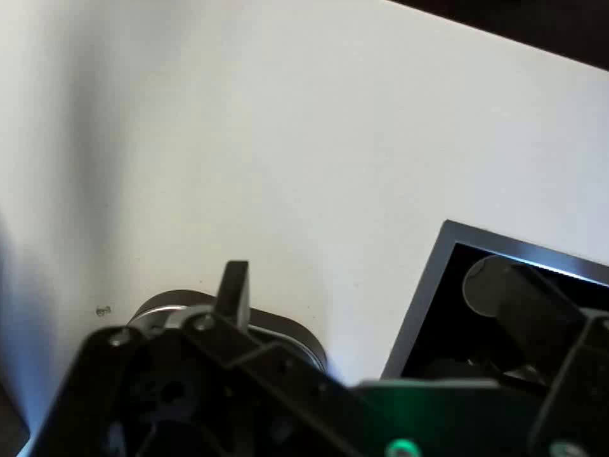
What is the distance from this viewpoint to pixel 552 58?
1.259 ft

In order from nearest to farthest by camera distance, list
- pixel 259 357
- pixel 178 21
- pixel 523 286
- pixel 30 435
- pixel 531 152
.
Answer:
pixel 259 357, pixel 523 286, pixel 178 21, pixel 531 152, pixel 30 435

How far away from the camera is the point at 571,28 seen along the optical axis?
1.259 ft

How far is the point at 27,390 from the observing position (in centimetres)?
47.6

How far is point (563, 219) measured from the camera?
1.393ft

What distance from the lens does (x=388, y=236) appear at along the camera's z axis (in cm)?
42.8

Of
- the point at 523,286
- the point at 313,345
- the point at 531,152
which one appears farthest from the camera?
the point at 313,345

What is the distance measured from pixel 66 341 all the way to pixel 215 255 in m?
0.181

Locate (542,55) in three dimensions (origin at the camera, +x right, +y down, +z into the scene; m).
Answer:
(0.190, -0.139, 0.383)

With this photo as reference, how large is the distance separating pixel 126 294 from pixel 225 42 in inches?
9.83

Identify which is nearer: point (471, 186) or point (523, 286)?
point (523, 286)

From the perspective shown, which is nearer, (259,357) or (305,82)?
(259,357)

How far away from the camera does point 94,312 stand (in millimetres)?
448

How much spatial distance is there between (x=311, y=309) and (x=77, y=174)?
249mm

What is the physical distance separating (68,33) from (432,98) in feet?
1.003

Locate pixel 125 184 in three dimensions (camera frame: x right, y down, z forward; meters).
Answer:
(-0.160, -0.040, 0.411)

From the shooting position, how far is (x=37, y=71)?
38.3 centimetres

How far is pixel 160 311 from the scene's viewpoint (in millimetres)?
418

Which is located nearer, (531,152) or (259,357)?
(259,357)

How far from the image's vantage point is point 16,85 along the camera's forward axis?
38.7 centimetres

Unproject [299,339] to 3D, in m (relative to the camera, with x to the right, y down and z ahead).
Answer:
(-0.005, 0.104, 0.434)

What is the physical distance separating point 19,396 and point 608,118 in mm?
619

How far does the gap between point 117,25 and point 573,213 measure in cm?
42.2
